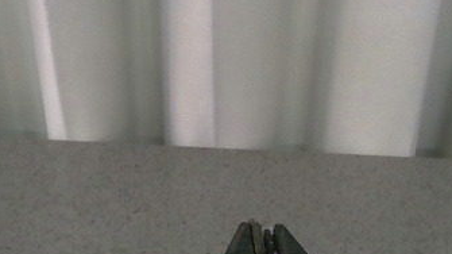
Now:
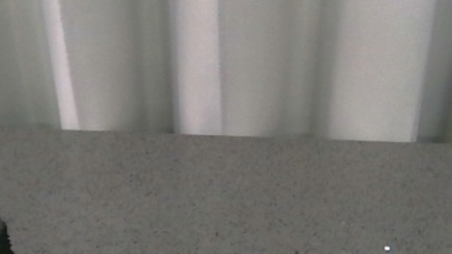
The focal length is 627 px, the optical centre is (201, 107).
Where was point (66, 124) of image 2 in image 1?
[53, 134]
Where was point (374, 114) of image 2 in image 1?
[371, 127]
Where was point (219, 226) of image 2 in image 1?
[210, 246]
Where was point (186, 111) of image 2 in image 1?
[178, 121]
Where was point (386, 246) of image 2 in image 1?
out of view
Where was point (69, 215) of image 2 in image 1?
[54, 232]
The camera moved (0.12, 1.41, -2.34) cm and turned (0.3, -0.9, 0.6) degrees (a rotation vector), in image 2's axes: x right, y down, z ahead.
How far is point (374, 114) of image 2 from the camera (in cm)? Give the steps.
Same point in image 1: (371, 127)
Lens distortion: small
Corrected for the turn = (371, 127) rotated by (-0.3, 0.9, -0.6) degrees = (382, 129)
Parallax in y = 129 - 114 = 15 px
Pixels from centre = 129 - 107 = 22 px
Depth = (focal length * move down - pixels from centre * move ahead) / parallax = (627 * 1.41 - 22 * (-2.34)) / 15 = (884.07 - (-51.48)) / 15 = 935.55 / 15 = 62.4 cm
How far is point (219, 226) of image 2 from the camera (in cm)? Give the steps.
Same point in image 1: (210, 246)
Lens distortion: small
Corrected for the turn = (210, 246) rotated by (-0.3, 0.9, -0.6) degrees = (221, 249)
Parallax in y = 249 - 226 = 23 px
Pixels from centre = 249 - 107 = 142 px
Depth = (focal length * move down - pixels from centre * move ahead) / parallax = (627 * 1.41 - 142 * (-2.34)) / 23 = (884.07 - (-332.28)) / 23 = 1216.35 / 23 = 52.9 cm
